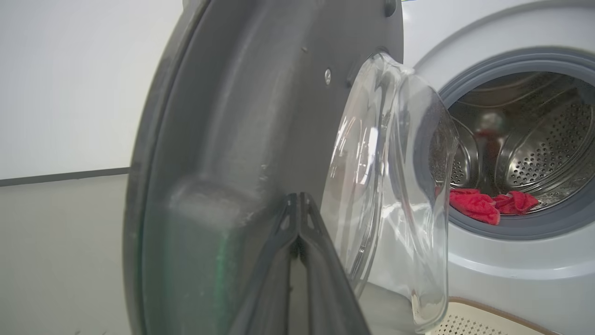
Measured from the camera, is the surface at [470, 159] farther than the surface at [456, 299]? Yep.
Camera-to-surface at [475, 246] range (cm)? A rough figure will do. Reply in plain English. Looking through the camera, the surface at [475, 246] is about 46cm away.
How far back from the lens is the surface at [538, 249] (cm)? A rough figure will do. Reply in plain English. Looking through the camera, the surface at [538, 249] is about 40cm away.
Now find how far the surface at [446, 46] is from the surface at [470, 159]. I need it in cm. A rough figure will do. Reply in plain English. The real-world distance between the surface at [470, 159] and the surface at [446, 46] is approximately 48cm.
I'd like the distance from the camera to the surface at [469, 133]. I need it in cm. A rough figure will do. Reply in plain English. From where the picture was taken, the surface at [469, 133] is about 69cm away.
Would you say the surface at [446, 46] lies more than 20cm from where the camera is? Yep.
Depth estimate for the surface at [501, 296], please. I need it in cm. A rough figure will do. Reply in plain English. As far as I can tell, the surface at [501, 296] is 44cm from the camera.
